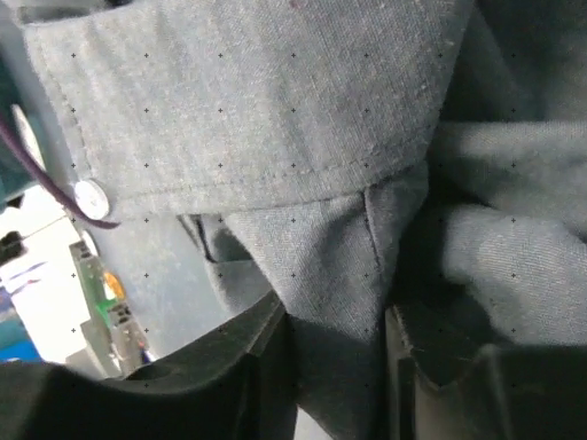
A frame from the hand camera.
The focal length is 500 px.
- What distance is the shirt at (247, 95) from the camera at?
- Roughly 10.2 cm.
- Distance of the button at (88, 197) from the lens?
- Roughly 14.0 cm.
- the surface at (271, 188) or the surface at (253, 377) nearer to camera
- The surface at (253, 377).
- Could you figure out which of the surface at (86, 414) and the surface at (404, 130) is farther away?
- The surface at (404, 130).
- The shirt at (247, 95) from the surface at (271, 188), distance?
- Roughly 2.0 cm.
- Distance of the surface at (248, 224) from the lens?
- Roughly 11.4 cm.
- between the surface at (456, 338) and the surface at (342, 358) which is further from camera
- The surface at (342, 358).
